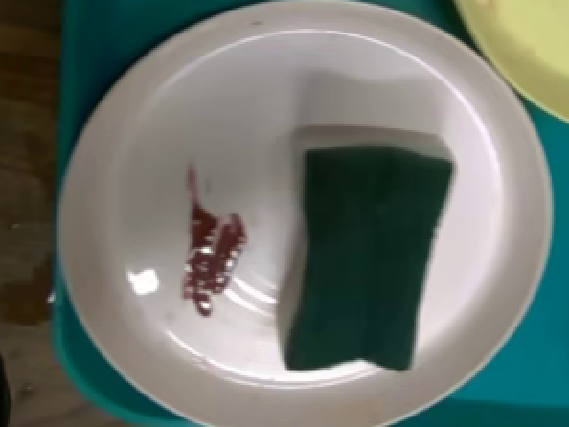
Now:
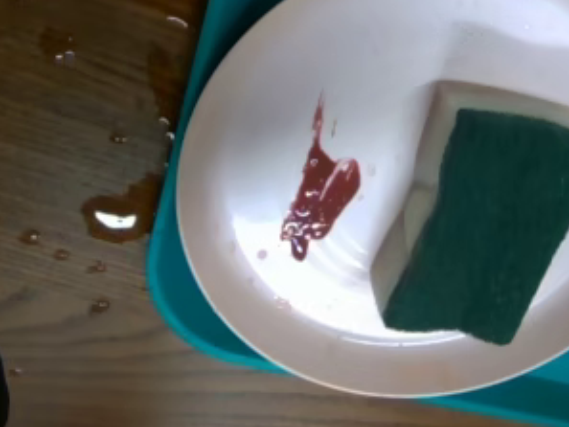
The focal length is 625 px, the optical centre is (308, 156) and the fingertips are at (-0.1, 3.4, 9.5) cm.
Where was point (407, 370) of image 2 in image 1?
[333, 410]
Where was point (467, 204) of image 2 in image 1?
[336, 240]
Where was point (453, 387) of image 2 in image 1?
[380, 421]
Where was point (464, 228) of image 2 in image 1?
[337, 262]
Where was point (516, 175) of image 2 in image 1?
[373, 205]
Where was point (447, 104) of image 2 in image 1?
[300, 149]
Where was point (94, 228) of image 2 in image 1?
[8, 314]
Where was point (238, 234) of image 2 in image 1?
[141, 300]
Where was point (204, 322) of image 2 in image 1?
[121, 392]
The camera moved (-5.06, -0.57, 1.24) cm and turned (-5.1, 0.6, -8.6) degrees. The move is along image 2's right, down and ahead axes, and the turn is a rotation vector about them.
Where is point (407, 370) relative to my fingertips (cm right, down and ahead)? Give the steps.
Match in image 1: (333, 410)
Lens distortion: small
Corrected for the turn = (333, 410) rotated by (5.1, -0.6, 8.6) degrees = (293, 348)
Parallax in x = 293 - 407 = -114 px
Pixels from centre = 293 - 308 = -15 px
Depth = (focal length * move right - pixels from centre * move ahead) / parallax = (625 * (-5.06) - (-15) * 1.24) / (-114) = (-3162.5 - (-18.6)) / (-114) = -3143.9 / (-114) = 27.6 cm
Right of the camera = (x - centre x) * depth / focal length = (407 - 308) * 27.6 / 625 = 4.4 cm
Down from the camera = (y - centre y) * depth / focal length = (370 - 156) * 27.6 / 625 = 9.5 cm
From the fingertips = (right, down, depth) - fingertips = (4.4, 9.5, 27.6) - (-0.1, 3.4, 9.5) = (4.5, 6.1, 18.1) cm
Between the fingers? no
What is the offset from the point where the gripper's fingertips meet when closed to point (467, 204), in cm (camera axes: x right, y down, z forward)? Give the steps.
Match in image 1: (336, 240)
Lens distortion: small
Corrected for the turn = (336, 240) rotated by (5.1, -0.6, 8.6) degrees = (321, 187)
Parallax in x = 321 - 467 = -146 px
Pixels from centre = 321 - 308 = 13 px
Depth = (focal length * move right - pixels from centre * move ahead) / parallax = (625 * (-5.06) - 13 * 1.24) / (-146) = (-3162.5 - 16.12) / (-146) = -3178.62 / (-146) = 21.8 cm
Right of the camera = (x - centre x) * depth / focal length = (467 - 308) * 21.8 / 625 = 5.5 cm
Down from the camera = (y - centre y) * depth / focal length = (204 - 156) * 21.8 / 625 = 1.7 cm
From the fingertips = (right, down, depth) - fingertips = (5.5, 1.7, 21.8) - (-0.1, 3.4, 9.5) = (5.6, -1.7, 12.3) cm
Between the fingers? no
